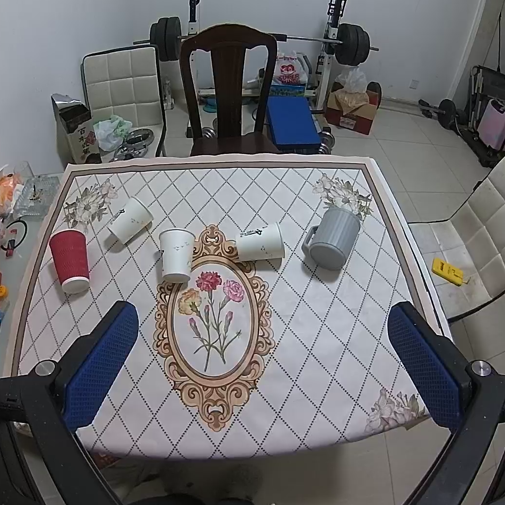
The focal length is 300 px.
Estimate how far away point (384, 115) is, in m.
2.504
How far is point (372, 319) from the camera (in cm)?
53.1
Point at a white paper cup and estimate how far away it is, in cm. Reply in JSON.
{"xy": [176, 255], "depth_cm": 52.9}
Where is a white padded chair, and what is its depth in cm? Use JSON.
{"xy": [503, 233], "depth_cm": 83.4}
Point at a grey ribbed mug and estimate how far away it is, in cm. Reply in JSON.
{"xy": [333, 239], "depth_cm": 55.3}
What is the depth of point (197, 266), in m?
0.582
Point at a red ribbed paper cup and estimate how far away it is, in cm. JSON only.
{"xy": [70, 260], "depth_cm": 49.0}
